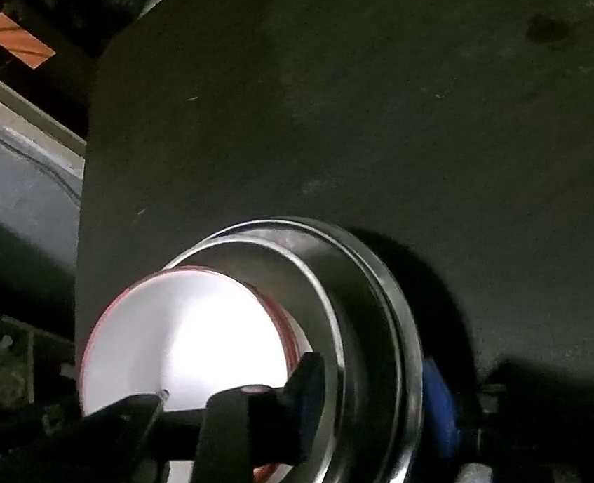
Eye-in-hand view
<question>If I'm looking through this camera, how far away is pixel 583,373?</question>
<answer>16.2 cm</answer>
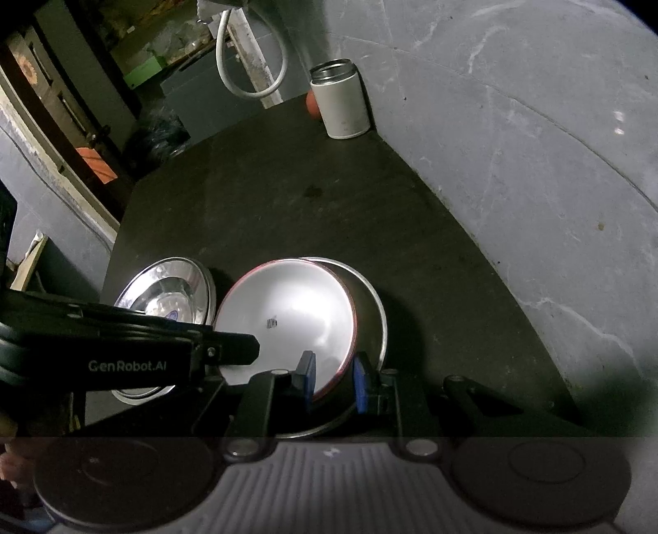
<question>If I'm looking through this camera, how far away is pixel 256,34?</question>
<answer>56.6 cm</answer>
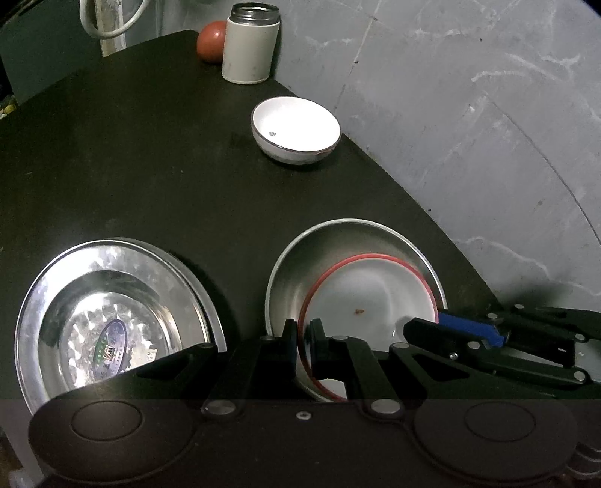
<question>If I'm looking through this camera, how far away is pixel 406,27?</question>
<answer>17.4 cm</answer>
